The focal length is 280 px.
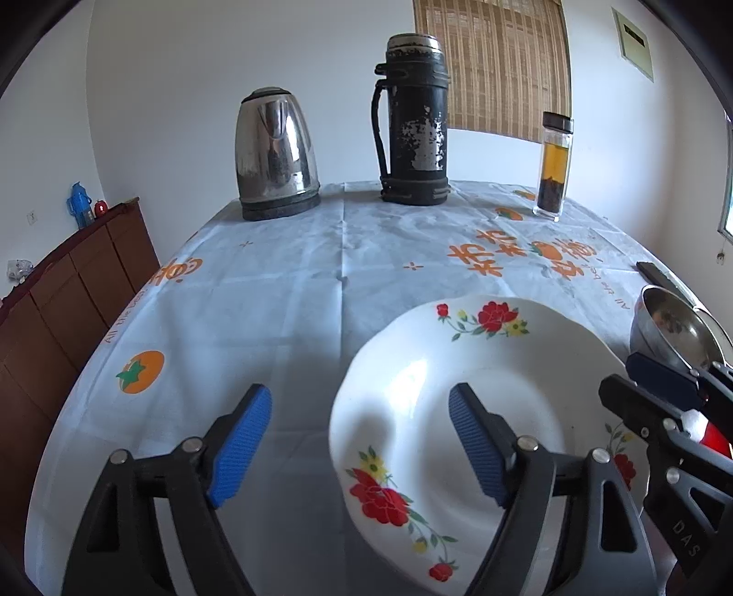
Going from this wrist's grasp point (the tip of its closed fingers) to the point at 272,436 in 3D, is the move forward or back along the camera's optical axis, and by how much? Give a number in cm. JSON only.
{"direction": "forward", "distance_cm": 2.3}

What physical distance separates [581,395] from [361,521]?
0.492 ft

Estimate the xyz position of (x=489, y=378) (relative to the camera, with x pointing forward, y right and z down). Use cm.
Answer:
(15.9, 8.3, 4.1)

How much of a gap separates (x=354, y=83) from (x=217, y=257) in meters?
1.564

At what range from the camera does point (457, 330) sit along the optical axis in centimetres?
16.8

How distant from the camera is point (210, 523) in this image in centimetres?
4.2

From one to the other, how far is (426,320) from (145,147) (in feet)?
7.719

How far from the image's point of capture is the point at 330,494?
12.5cm

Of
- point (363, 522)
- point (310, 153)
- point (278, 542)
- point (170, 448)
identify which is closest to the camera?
point (363, 522)

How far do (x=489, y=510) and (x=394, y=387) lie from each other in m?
0.085

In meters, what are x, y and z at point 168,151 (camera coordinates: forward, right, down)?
(1.406, -1.354, -1.159)

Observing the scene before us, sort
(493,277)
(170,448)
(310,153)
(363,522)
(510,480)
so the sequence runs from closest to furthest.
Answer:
(510,480), (363,522), (170,448), (493,277), (310,153)

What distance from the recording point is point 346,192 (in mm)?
563

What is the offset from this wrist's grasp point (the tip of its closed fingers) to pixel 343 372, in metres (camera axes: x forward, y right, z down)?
(0.061, -0.010, 0.006)

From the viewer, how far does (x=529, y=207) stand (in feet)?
1.606

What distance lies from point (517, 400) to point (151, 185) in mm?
2424

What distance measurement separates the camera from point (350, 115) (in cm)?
137.5

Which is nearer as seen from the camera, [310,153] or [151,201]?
[310,153]

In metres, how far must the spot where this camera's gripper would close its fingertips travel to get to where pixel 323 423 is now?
0.048

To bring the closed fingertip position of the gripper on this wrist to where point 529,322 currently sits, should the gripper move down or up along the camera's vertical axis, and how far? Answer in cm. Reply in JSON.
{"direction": "up", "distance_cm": 2.9}

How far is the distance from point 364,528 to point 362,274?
9.55 inches

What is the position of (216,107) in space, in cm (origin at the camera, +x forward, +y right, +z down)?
(126.4, -91.0, -132.7)

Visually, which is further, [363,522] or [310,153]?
[310,153]

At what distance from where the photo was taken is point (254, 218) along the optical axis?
46.4cm

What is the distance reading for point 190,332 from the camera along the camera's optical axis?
0.763ft

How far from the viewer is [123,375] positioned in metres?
0.188

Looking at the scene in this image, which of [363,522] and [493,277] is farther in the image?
[493,277]
